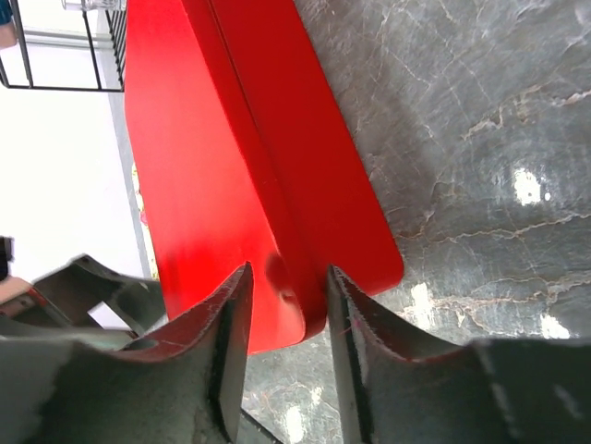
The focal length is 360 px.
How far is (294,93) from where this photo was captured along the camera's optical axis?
17.3 cm

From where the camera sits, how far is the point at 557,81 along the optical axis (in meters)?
0.11

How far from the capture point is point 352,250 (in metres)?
0.16

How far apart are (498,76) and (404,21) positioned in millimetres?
51

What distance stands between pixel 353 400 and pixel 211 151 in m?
0.13

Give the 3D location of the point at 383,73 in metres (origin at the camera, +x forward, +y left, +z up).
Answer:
(0.168, -0.042, 0.070)

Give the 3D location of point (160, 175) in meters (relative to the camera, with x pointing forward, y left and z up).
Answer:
(0.265, 0.098, 0.035)

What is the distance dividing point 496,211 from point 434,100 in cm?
5.2

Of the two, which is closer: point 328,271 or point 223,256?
point 328,271

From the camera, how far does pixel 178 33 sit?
0.18 m

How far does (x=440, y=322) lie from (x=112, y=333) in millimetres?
210

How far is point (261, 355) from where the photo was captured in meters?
0.34

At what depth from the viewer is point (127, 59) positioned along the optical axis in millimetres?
284

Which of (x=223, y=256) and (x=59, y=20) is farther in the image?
(x=59, y=20)

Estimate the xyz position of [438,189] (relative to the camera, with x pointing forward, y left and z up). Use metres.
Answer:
(0.155, -0.062, 0.015)

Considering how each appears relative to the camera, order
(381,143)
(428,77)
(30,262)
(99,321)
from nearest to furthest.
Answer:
(428,77), (381,143), (99,321), (30,262)

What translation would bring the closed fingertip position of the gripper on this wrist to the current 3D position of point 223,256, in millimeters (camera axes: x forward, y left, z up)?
(37, 35, 3)

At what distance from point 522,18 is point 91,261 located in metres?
0.37

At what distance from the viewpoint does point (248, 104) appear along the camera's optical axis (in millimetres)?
156

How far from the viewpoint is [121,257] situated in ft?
2.79

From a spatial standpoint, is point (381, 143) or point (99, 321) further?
point (99, 321)

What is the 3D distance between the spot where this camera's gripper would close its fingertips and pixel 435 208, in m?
0.07

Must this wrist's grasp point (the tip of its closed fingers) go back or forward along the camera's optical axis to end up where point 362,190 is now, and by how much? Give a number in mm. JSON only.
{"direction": "forward", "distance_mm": 23}

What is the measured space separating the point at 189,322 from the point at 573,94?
0.13 meters

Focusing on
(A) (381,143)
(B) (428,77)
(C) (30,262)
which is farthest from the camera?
(C) (30,262)

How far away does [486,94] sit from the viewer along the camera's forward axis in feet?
0.43

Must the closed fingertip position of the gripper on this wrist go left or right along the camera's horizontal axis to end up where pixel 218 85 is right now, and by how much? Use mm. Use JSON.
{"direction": "left", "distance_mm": 30}
